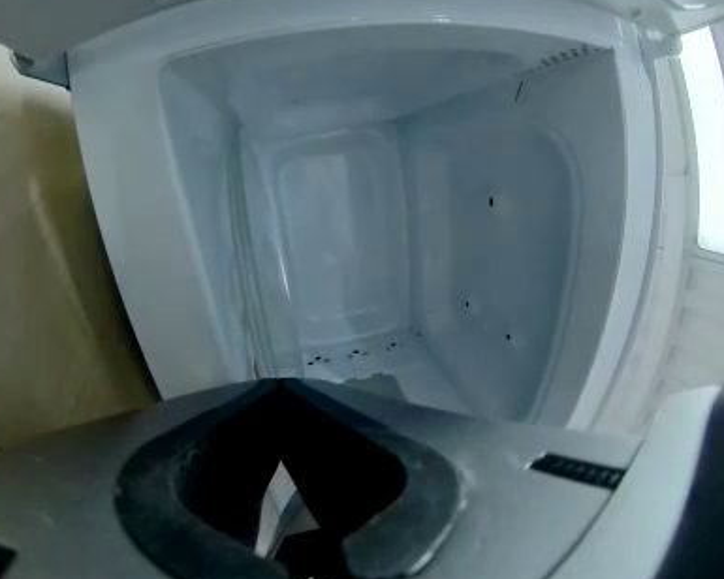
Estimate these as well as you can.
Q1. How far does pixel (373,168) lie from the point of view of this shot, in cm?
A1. 33.7 centimeters

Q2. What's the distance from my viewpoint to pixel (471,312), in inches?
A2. 12.1 inches

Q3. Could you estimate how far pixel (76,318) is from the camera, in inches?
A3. 2.7 inches

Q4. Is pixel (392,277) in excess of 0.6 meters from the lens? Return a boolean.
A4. False

